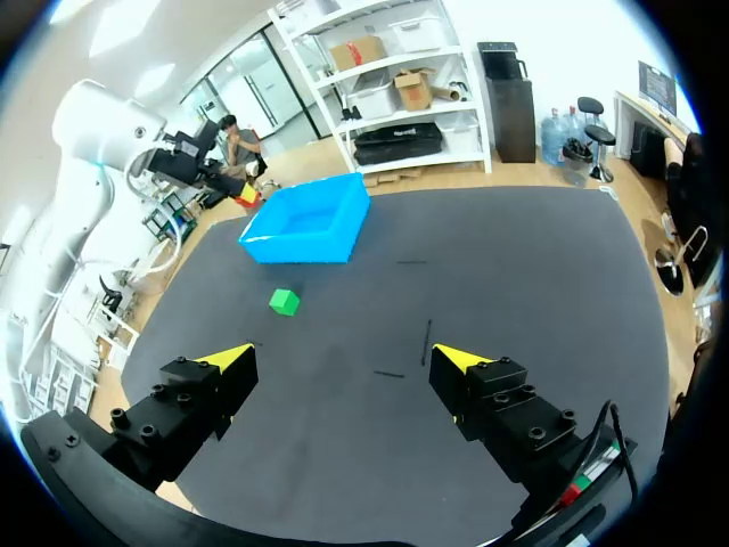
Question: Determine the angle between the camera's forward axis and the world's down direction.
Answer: ~44 deg

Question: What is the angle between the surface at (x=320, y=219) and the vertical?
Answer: ~86 deg

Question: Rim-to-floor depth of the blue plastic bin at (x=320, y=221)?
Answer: ~7 cm

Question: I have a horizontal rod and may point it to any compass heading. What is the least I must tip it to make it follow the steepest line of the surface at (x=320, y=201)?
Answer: ~85 deg

